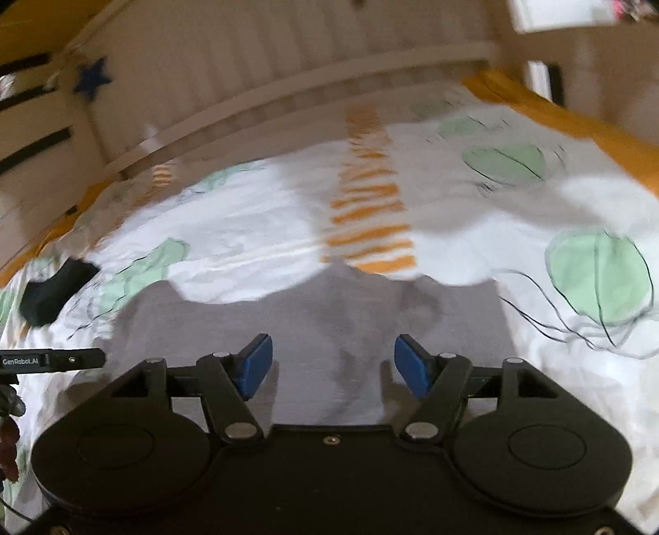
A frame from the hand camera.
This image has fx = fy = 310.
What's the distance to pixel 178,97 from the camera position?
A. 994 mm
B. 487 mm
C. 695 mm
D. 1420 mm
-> A
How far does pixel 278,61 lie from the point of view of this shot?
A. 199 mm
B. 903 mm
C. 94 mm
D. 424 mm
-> B
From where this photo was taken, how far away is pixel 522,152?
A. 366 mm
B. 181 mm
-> A
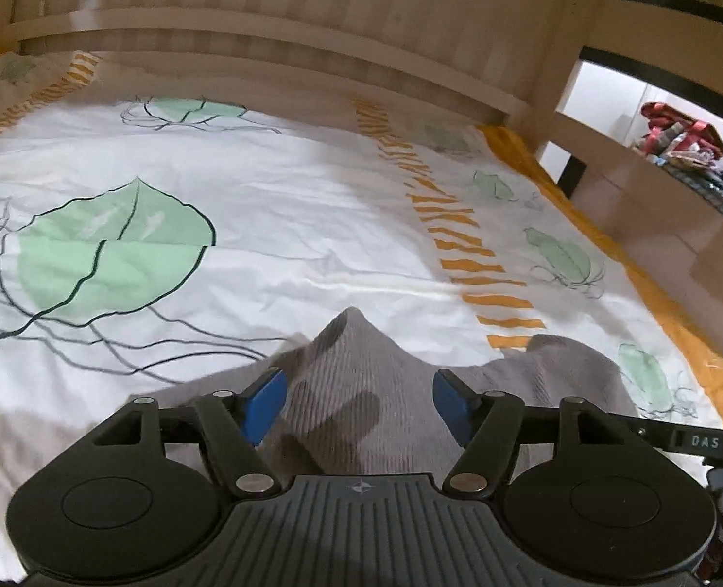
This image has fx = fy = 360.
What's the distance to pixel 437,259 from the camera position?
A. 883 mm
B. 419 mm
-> B
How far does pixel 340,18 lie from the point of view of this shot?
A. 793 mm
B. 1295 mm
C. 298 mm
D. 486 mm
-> A
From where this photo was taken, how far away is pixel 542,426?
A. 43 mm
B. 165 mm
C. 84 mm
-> C
